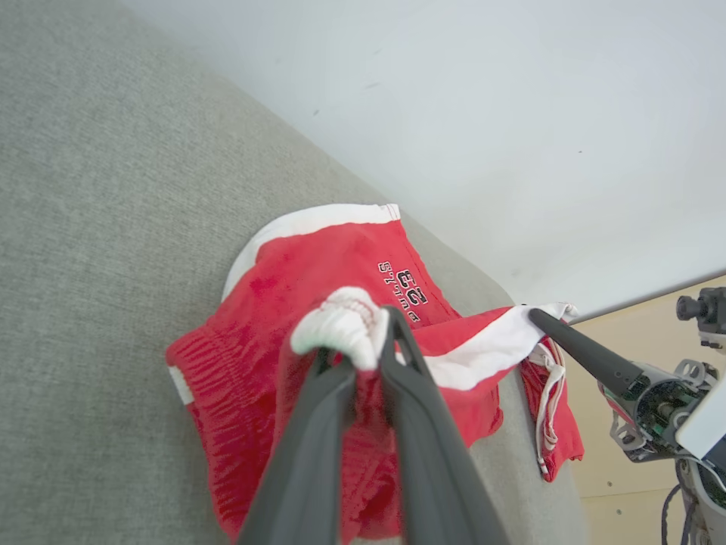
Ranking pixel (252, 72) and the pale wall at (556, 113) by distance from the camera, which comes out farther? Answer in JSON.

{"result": "pale wall at (556, 113)"}

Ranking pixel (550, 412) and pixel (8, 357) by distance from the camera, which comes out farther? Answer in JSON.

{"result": "pixel (550, 412)"}

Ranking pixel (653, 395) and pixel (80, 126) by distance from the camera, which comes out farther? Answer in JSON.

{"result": "pixel (653, 395)"}

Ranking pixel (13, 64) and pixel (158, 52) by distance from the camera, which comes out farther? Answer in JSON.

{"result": "pixel (158, 52)"}

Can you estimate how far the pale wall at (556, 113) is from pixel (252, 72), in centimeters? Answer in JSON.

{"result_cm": 47}

